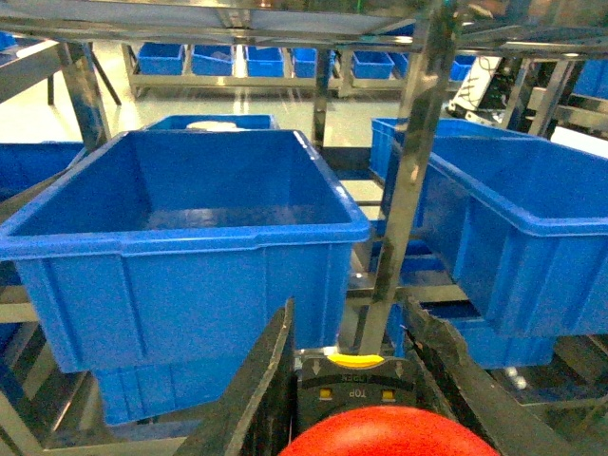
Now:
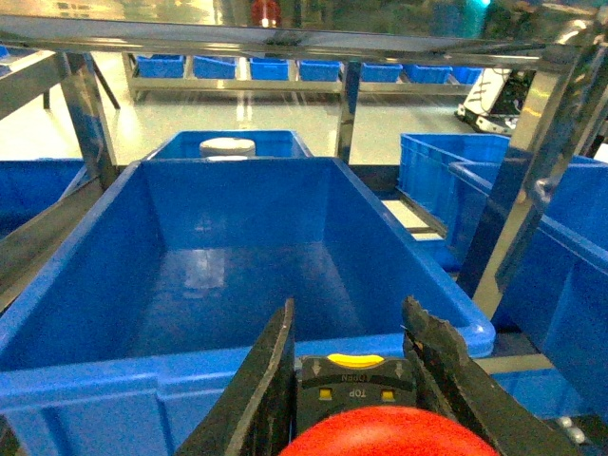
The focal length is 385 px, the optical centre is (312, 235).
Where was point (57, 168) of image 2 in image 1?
[61, 152]
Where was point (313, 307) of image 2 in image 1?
hidden
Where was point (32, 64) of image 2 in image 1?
[37, 52]
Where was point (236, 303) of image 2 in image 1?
hidden
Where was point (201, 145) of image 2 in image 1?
[188, 127]
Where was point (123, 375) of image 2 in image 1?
[95, 239]
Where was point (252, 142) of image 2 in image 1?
[234, 125]
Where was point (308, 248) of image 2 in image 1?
[273, 209]
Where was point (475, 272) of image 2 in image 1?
[387, 206]
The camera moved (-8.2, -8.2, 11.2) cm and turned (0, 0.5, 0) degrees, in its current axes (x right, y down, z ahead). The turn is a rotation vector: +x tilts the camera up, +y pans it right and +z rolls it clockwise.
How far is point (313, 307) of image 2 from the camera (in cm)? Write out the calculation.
Same point in image 1: hidden, so can't triangulate
Estimated depth ≈ 58.7 cm
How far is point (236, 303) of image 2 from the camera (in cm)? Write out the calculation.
Same point in image 1: hidden, so can't triangulate
Estimated depth ≈ 58.8 cm
